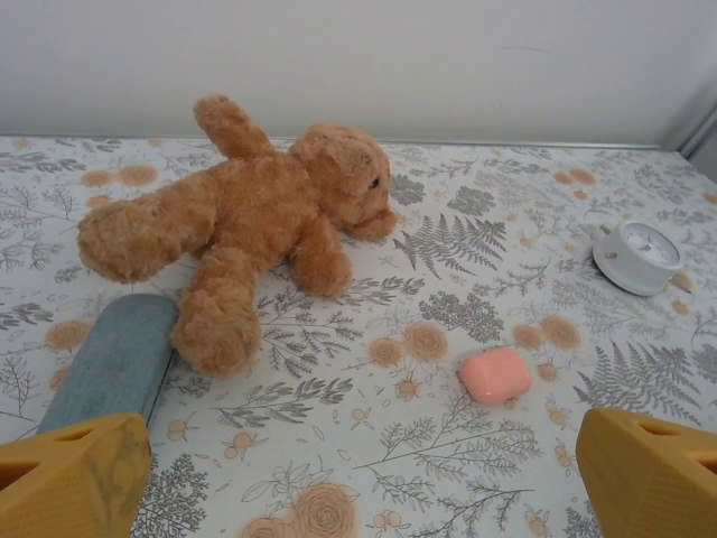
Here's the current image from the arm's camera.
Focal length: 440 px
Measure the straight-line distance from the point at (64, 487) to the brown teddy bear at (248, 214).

32.5 cm

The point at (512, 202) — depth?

58.6 cm

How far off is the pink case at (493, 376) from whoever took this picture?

37.1 cm

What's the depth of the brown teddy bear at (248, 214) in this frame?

38.1 cm

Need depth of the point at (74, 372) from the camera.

29.7 cm

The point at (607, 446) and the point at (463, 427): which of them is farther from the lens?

The point at (463, 427)

